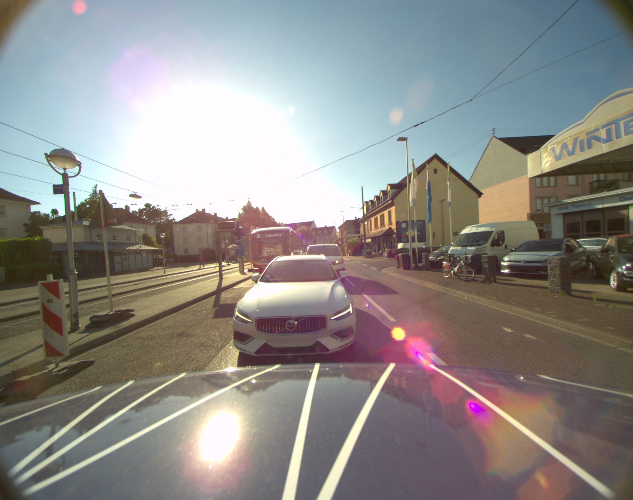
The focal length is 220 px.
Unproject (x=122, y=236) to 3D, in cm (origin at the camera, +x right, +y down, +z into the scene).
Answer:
(-2528, -203, 2886)

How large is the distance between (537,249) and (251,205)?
56.1 m

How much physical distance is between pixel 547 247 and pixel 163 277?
2466cm

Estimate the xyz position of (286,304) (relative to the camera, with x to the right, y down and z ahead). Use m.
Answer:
(-0.46, 0.77, 3.29)

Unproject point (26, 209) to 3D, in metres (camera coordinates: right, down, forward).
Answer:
(-40.91, -6.07, 31.27)

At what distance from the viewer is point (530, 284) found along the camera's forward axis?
7960 mm

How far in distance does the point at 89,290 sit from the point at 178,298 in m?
8.68

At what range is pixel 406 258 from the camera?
1428 centimetres

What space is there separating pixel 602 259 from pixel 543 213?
3103cm

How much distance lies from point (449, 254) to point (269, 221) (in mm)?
57758

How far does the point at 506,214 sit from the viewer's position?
3273 cm

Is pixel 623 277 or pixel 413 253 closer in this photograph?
pixel 623 277

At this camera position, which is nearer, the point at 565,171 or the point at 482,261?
the point at 565,171

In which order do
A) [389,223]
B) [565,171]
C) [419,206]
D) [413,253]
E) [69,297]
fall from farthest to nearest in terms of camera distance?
[389,223] > [419,206] > [413,253] > [69,297] > [565,171]

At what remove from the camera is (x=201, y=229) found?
193ft

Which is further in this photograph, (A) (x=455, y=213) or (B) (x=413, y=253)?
(A) (x=455, y=213)

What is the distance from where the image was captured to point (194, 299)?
7911mm

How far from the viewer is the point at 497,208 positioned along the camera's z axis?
34.4 meters

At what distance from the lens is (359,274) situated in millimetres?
14398

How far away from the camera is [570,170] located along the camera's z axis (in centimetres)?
747

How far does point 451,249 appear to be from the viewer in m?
11.8

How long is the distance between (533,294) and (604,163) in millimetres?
4824

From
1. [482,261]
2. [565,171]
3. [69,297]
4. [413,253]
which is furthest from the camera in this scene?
[413,253]
